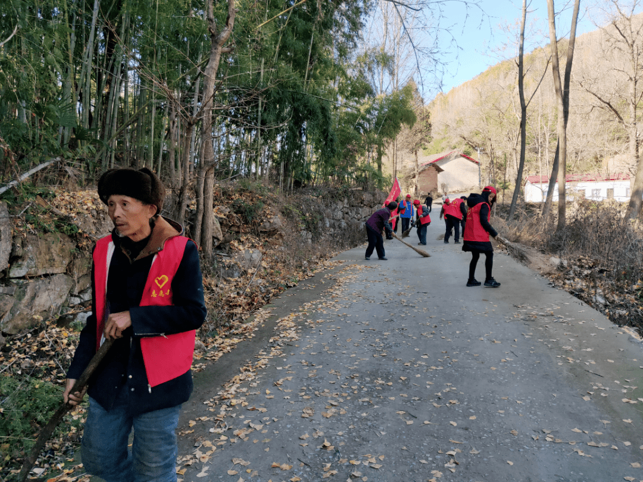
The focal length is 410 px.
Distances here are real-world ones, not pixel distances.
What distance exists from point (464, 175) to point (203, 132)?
5678 cm

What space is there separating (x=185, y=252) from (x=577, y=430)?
3.21 m

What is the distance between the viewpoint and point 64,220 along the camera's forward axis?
17.3ft

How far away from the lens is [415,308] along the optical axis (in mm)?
6566

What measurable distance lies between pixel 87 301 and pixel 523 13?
2112 centimetres

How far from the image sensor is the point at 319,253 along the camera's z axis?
12383 mm

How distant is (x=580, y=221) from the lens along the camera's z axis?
410 inches

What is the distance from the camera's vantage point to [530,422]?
3285mm

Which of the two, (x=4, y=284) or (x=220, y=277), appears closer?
(x=4, y=284)

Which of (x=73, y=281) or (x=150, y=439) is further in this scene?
(x=73, y=281)

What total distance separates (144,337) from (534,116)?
53740 millimetres

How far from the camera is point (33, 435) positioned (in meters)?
3.26

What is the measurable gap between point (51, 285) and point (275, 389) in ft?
10.00

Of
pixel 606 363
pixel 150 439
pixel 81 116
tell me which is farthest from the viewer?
pixel 81 116

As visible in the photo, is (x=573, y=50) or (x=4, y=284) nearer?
(x=4, y=284)

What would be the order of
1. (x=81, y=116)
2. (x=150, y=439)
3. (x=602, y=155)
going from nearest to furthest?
(x=150, y=439)
(x=81, y=116)
(x=602, y=155)

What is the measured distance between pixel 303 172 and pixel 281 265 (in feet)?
18.7

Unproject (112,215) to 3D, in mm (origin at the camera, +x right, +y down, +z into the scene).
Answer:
(-995, -120, 1942)

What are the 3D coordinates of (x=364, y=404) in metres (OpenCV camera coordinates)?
(0.39, 1.47, 3.68)

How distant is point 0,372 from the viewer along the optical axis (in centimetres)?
375

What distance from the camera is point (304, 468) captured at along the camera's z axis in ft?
9.32

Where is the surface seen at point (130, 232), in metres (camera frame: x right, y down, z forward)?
(-0.91, -0.04, 1.94)

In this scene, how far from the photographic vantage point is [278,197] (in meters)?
11.9
